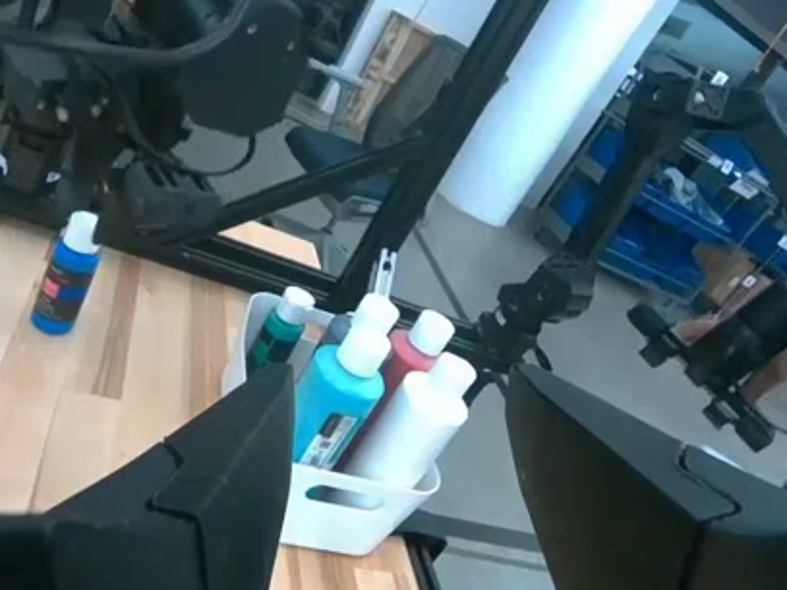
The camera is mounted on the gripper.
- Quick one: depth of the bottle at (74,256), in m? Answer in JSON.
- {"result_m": 0.467}
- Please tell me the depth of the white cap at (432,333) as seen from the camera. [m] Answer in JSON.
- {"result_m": 0.449}
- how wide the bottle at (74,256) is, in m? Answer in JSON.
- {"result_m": 0.033}
